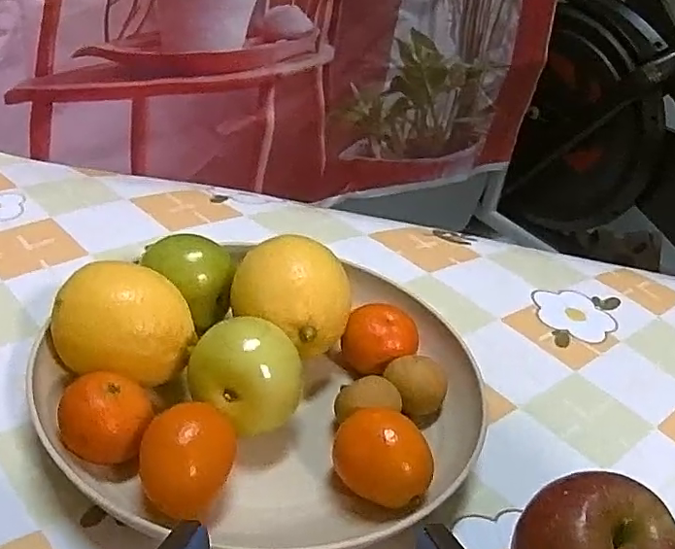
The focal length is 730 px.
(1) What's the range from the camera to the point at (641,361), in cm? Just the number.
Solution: 40.8
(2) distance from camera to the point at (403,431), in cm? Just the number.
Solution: 27.5
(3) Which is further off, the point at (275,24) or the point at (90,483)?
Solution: point at (275,24)
